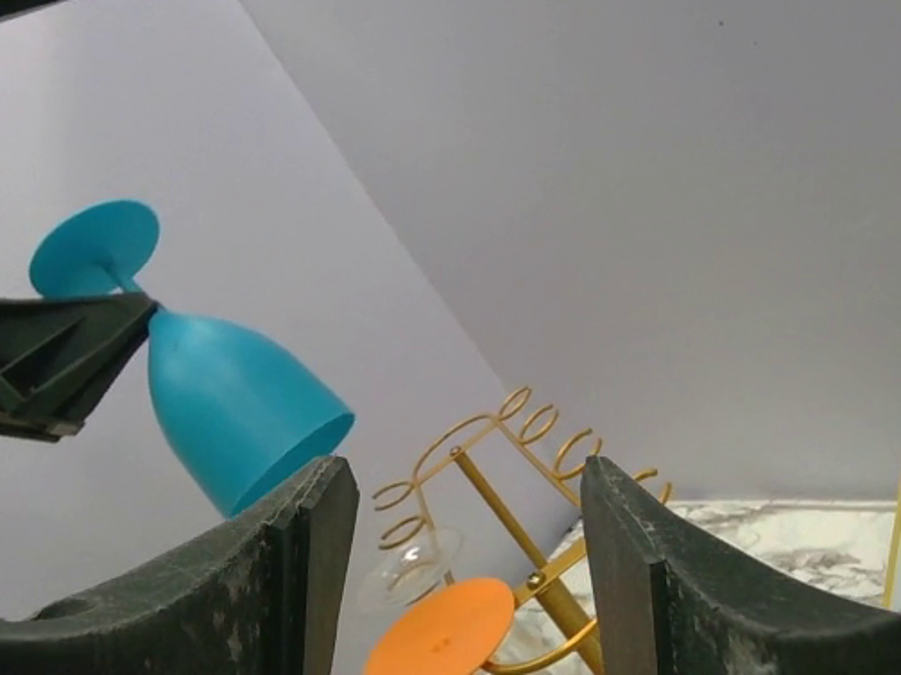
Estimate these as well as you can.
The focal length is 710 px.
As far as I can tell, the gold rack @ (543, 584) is 0.305 m from the camera.
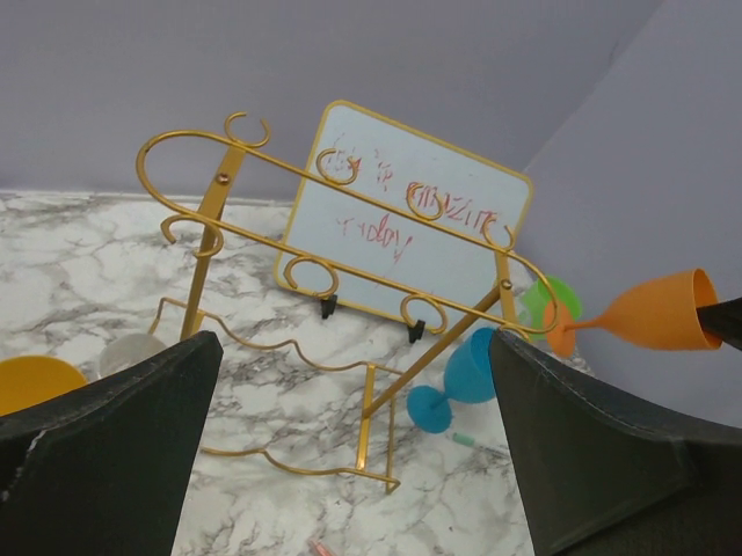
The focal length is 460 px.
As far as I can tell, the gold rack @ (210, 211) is 0.286 m from the camera.
